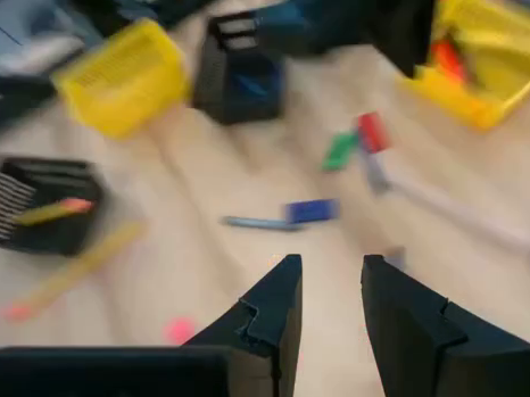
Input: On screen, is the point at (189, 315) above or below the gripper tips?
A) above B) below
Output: B)
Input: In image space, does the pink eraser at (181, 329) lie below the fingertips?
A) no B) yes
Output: B)
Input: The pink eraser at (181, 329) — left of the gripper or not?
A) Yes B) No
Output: A)
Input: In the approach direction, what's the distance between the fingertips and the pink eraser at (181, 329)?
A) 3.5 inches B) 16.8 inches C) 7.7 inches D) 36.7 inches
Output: C)
